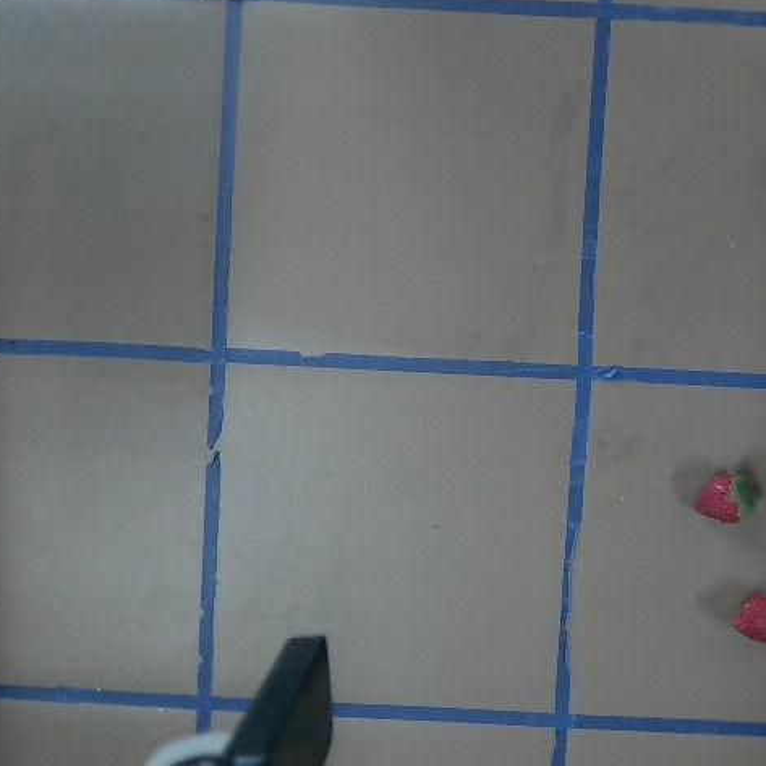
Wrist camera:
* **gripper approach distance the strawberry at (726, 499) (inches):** 12.2
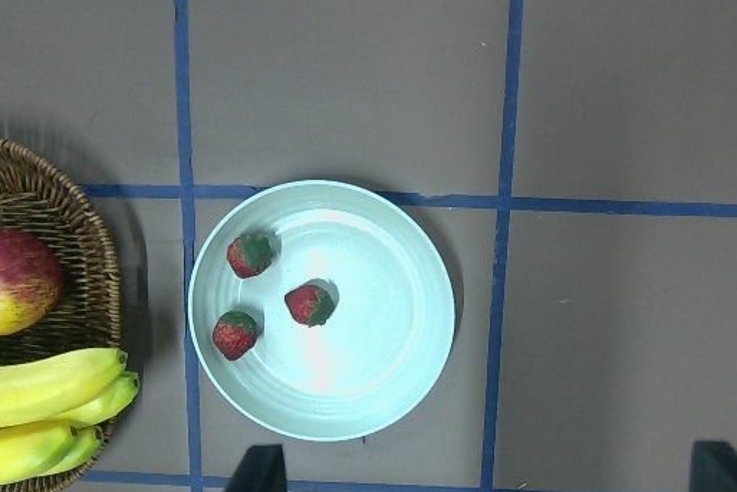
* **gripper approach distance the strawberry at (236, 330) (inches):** 12.6
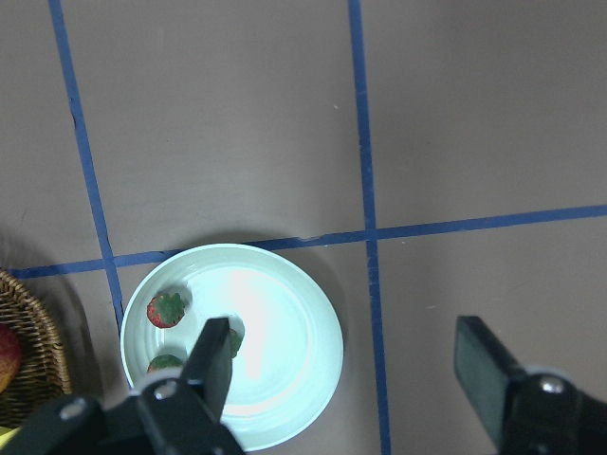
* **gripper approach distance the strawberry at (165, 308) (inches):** 7.9
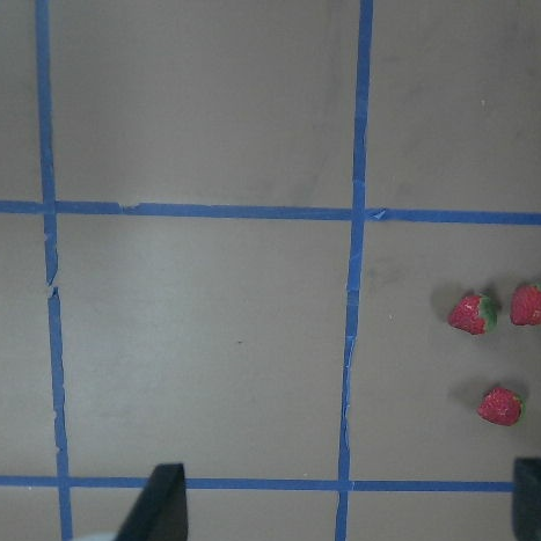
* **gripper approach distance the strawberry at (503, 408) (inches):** 10.5
